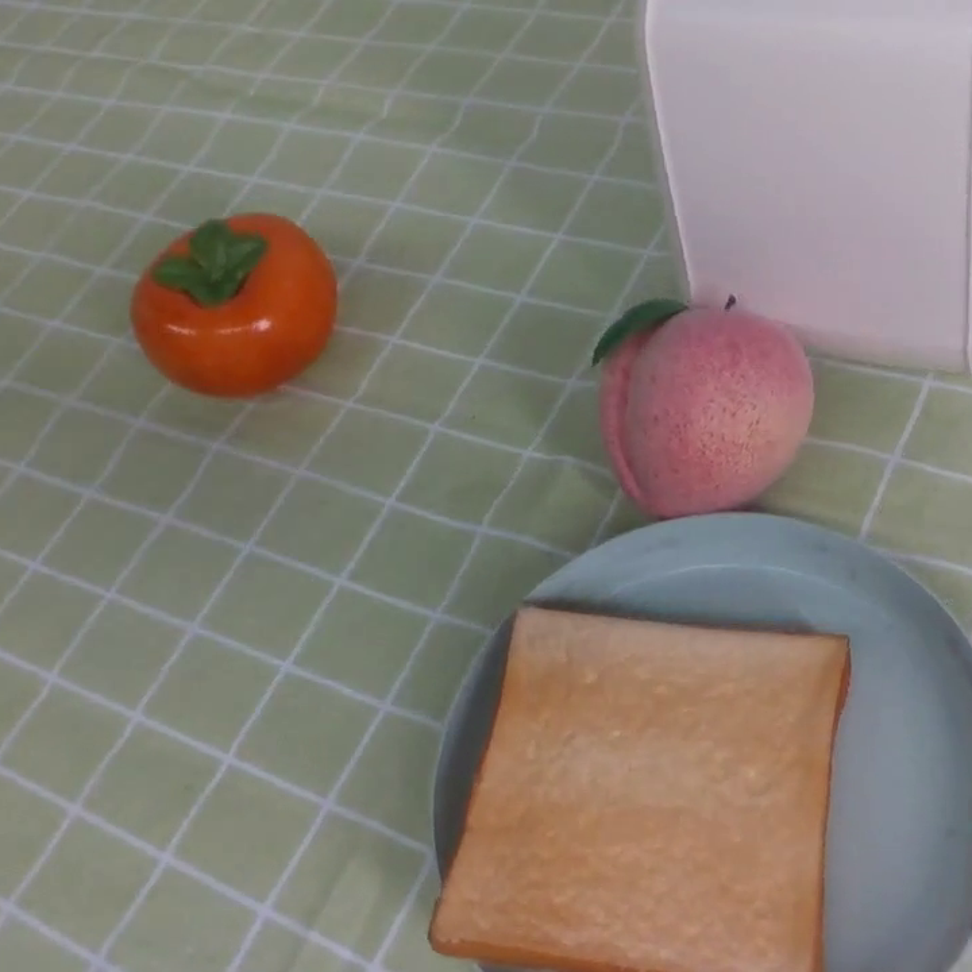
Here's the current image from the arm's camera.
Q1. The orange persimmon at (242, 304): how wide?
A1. 8.9 cm

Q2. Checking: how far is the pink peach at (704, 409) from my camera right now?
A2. 41.5 cm

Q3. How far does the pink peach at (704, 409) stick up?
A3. 7.4 cm

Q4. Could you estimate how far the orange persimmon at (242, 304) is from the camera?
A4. 52.6 cm

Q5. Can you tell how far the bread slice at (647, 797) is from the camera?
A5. 37.4 cm

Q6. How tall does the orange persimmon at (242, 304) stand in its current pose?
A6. 5.8 cm

